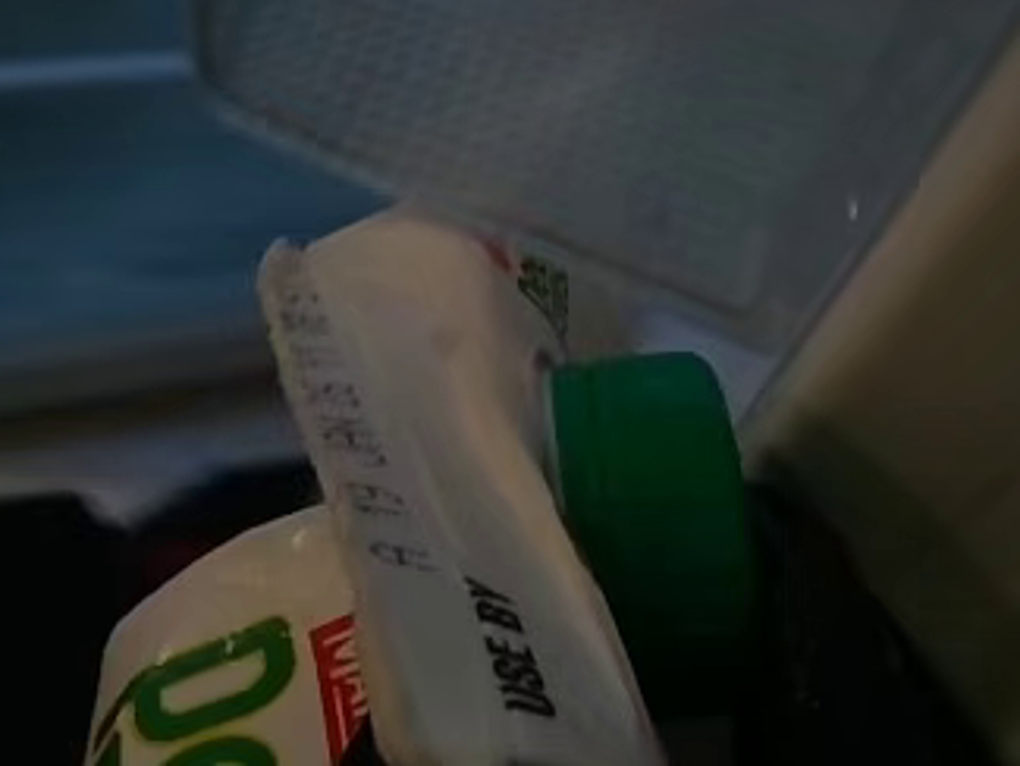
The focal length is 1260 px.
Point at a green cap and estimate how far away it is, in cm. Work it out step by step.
Location: (644, 497)
Edge pixels: (632, 356), (688, 716)
Size in the image = sqrt((688 - 632)**2 + (716 - 356)**2) = 364 px
True size ~ 2.4 cm
Distance from the camera = focal length * true size / size in the image = 1260 * 2.4 / 364 = 8.3 cm
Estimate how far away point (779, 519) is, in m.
0.081
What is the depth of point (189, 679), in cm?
11.2
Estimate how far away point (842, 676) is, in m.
0.071
